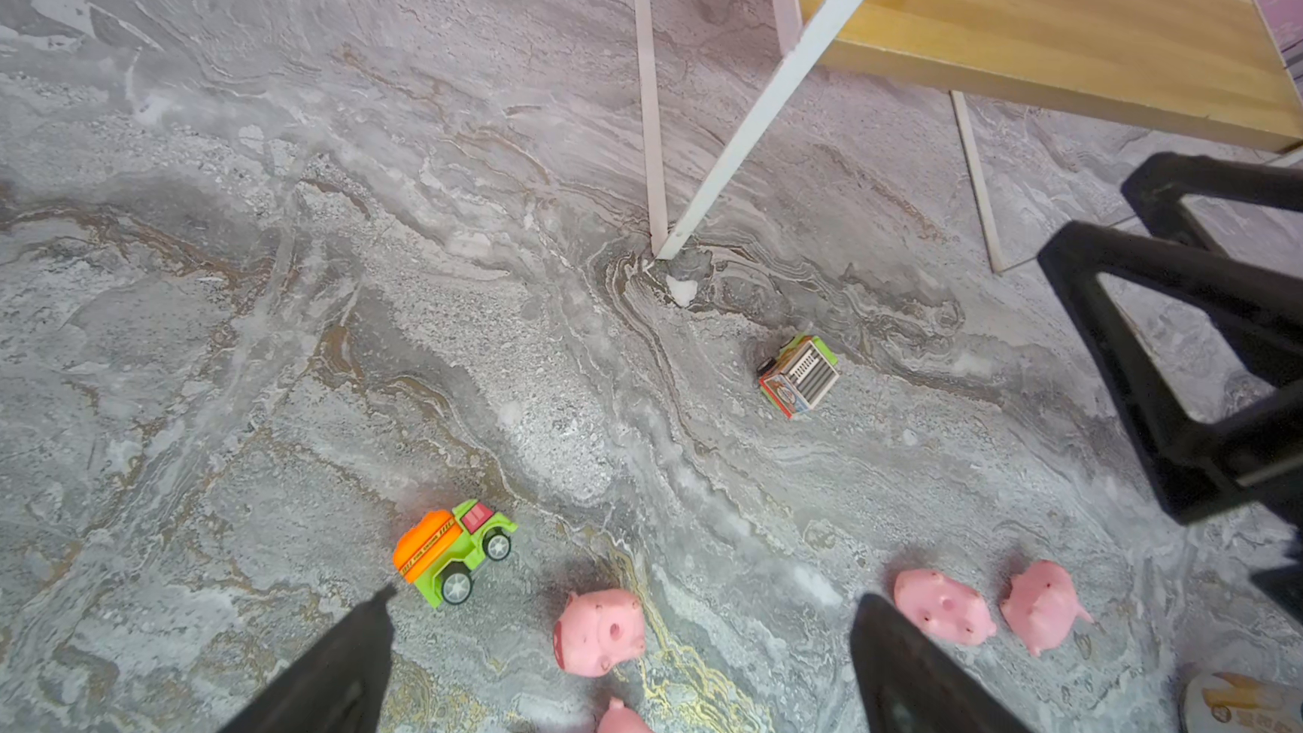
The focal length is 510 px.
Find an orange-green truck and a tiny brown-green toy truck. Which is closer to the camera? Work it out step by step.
Orange-green truck: at (453, 552), depth ≈ 22.5 cm
Tiny brown-green toy truck: at (799, 375), depth ≈ 28.3 cm
Depths: 22.5 < 28.3
Closer: orange-green truck
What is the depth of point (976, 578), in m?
0.322
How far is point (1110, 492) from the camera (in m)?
0.371
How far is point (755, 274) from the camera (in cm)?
33.7
